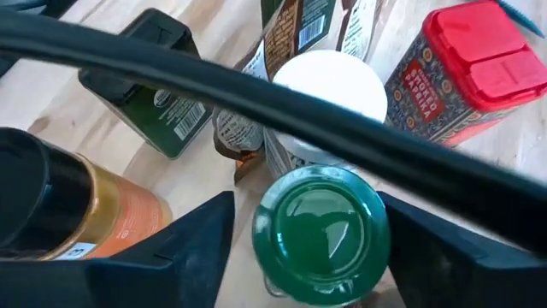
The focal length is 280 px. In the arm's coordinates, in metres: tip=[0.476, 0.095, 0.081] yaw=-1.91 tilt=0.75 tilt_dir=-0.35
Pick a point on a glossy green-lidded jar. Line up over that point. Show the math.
Glossy green-lidded jar: at (322, 224)
Where the gripper would land: (304, 202)
Gap right in the image: about 0.003 m
Gap up in the image: about -0.012 m
Image right, in the arm's axes = (cos(yaw), sin(yaw)) = (cos(-1.91), sin(-1.91)) = (-0.333, -0.943)
Image up, in the arm's axes = (-sin(yaw), cos(yaw)) = (0.943, -0.333)
Move = gap right * image right + gap up * image up = 0.003 * (-0.333, -0.943) + (-0.012) * (0.943, -0.333) = (-0.012, 0.001) m
Goal = tip + move = (0.476, 0.095) + (-0.012, 0.001) = (0.464, 0.096) m
Length of the move = sqrt((-0.012)^2 + 0.001^2) = 0.012 m
Lined up before the move (within 0.02 m)? 0.012 < 0.02, so yes
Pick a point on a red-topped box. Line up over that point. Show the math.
Red-topped box: at (466, 73)
Where the gripper would land: (304, 202)
Gap right in the image: about 0.086 m
Gap up in the image: about 0.069 m
Image right, in the arm's axes = (cos(yaw), sin(yaw)) = (cos(-1.91), sin(-1.91)) = (-0.333, -0.943)
Image up, in the arm's axes = (-sin(yaw), cos(yaw)) = (0.943, -0.333)
Move = gap right * image right + gap up * image up = 0.086 * (-0.333, -0.943) + 0.069 * (0.943, -0.333) = (0.036, -0.104) m
Goal = tip + move = (0.476, 0.095) + (0.036, -0.104) = (0.512, -0.009) m
Length of the move = sqrt(0.036^2 + (-0.104)^2) = 0.110 m
Lined up before the move (within 0.02 m)? 0.110 >= 0.02, so no
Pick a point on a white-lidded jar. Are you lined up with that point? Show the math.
White-lidded jar: at (329, 85)
Where the gripper would land: (304, 202)
Gap right in the image: about 0.009 m
Gap up in the image: about 0.040 m
Image right, in the arm's axes = (cos(yaw), sin(yaw)) = (cos(-1.91), sin(-1.91)) = (-0.333, -0.943)
Image up, in the arm's axes = (-sin(yaw), cos(yaw)) = (0.943, -0.333)
Move = gap right * image right + gap up * image up = 0.009 * (-0.333, -0.943) + 0.040 * (0.943, -0.333) = (0.035, -0.022) m
Goal = tip + move = (0.476, 0.095) + (0.035, -0.022) = (0.511, 0.073) m
Length of the move = sqrt(0.035^2 + (-0.022)^2) = 0.041 m
Lined up (within 0.02 m)? 0.041 >= 0.02, so no
